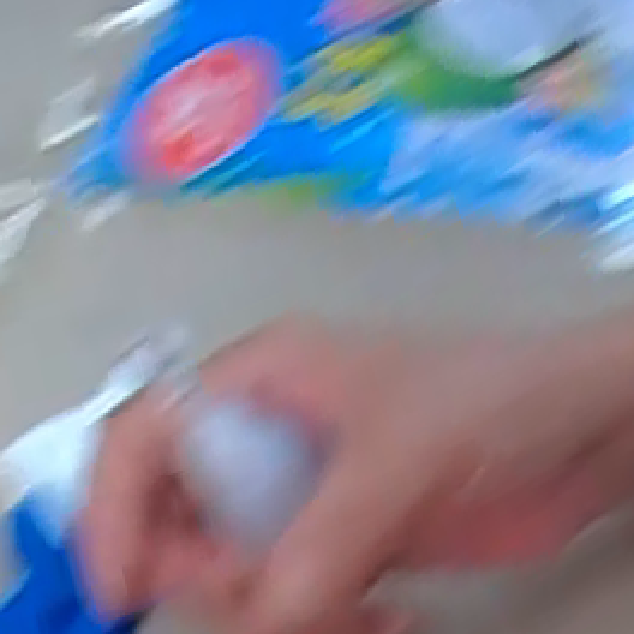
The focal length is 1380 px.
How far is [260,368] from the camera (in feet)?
1.08

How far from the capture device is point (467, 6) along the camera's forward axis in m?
0.63

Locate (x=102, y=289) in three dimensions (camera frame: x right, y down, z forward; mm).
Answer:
(-78, -10, 497)

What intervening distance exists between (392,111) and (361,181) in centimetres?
5.0

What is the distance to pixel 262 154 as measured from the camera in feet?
1.84

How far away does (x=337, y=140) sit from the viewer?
56.2cm

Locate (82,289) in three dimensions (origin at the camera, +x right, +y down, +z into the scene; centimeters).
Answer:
(-8.5, -1.0, 49.6)

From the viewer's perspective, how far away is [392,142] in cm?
55.8

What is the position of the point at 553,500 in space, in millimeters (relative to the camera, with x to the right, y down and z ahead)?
(58, 45, 341)

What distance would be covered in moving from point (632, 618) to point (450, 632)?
2.03 inches

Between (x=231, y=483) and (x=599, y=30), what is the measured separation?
0.37 meters

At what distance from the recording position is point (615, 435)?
1.139ft

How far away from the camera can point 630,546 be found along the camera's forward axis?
0.39 metres

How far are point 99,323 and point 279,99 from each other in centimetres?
14.7

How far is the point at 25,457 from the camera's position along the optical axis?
431 millimetres

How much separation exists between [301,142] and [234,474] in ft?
0.90

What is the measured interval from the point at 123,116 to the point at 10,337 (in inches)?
5.09

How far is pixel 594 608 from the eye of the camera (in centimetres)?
38.6
